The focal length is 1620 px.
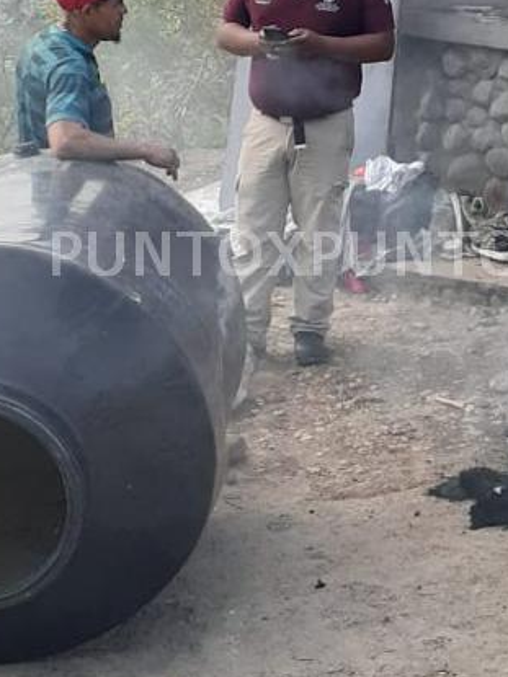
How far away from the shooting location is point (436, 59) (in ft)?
31.1

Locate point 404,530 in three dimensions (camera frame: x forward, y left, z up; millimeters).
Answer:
(5707, -528, -675)

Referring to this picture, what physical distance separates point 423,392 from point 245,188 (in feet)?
4.09

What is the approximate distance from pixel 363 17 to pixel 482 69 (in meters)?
2.43

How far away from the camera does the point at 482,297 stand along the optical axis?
8.29m

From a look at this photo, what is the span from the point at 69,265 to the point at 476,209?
4.95 metres

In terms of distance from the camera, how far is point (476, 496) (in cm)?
591

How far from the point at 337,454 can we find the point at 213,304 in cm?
137

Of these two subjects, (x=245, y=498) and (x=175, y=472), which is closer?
(x=175, y=472)

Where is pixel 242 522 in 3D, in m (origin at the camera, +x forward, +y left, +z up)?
(5.86, 0.04, -0.66)

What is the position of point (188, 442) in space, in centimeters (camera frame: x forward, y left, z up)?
(466, 18, -30)

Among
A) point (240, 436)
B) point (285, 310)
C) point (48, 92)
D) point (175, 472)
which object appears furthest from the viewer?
point (285, 310)

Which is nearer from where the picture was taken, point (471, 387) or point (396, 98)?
point (471, 387)

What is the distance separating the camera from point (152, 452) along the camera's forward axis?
4609 mm

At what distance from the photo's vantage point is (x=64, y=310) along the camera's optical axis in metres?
4.56

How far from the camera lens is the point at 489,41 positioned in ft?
30.2

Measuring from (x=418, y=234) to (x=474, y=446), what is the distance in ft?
8.59

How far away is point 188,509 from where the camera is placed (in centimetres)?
472

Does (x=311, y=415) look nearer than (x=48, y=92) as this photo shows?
No

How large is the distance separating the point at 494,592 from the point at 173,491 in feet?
3.87

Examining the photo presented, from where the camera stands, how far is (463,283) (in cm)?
833

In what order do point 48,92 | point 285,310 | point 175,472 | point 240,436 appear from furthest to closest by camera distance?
point 285,310
point 240,436
point 48,92
point 175,472

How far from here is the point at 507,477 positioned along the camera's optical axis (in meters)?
6.04
